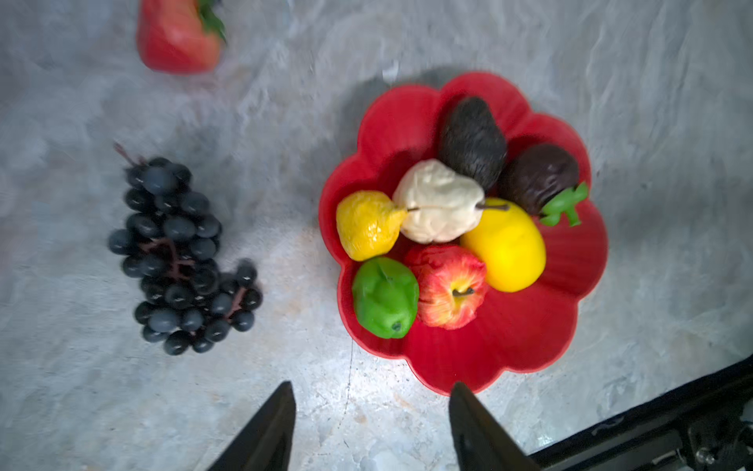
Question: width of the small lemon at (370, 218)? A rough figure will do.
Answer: 6 cm

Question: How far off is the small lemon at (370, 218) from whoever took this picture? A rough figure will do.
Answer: 20 cm

